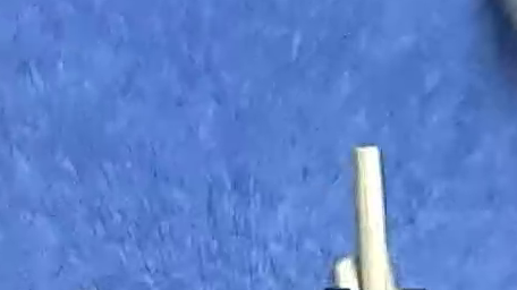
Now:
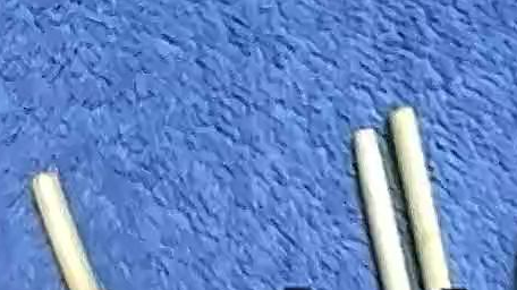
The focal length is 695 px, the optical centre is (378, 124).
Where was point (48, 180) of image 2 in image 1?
out of view
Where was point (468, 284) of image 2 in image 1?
out of view
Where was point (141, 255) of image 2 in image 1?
out of view
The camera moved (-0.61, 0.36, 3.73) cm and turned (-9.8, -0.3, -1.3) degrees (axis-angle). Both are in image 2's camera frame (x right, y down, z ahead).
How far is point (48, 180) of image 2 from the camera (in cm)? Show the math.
In image 1: out of view, so can't triangulate
Depth by eye ≈ 12.5 cm
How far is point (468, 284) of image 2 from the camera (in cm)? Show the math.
In image 1: out of view, so can't triangulate
Depth by eye ≈ 15.3 cm
